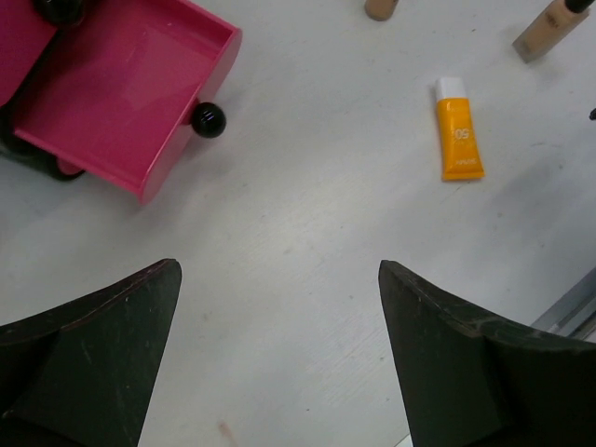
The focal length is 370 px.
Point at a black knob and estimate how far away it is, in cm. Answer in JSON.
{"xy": [208, 120], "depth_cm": 30.4}
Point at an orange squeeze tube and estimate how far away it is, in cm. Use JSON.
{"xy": [462, 163], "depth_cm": 39.4}
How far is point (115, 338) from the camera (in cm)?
9.7
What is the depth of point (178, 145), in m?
0.308
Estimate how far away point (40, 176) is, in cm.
36.9
